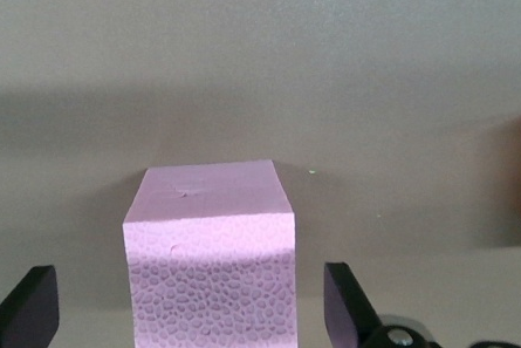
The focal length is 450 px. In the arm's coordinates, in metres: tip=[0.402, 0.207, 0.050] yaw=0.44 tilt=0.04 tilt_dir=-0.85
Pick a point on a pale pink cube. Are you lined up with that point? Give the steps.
Pale pink cube: at (212, 264)
Where the gripper would land: (190, 272)
Gap right in the image ≈ 0.008 m
Gap up in the image ≈ 0.006 m
Image right, in the arm's axes = (cos(yaw), sin(yaw)) = (cos(0.44), sin(0.44)) = (0.905, 0.426)
Image up, in the arm's axes = (-sin(yaw), cos(yaw)) = (-0.426, 0.905)
Move = gap right × image right + gap up × image up = 0.008 × (0.905, 0.426) + 0.006 × (-0.426, 0.905) = (0.005, 0.009) m
Goal = tip + move = (0.402, 0.207) + (0.005, 0.009) = (0.407, 0.216) m
Distance to move = √(0.005² + 0.009²) = 0.010 m
Lined up (within 0.02 m)? 0.010 < 0.02, so yes
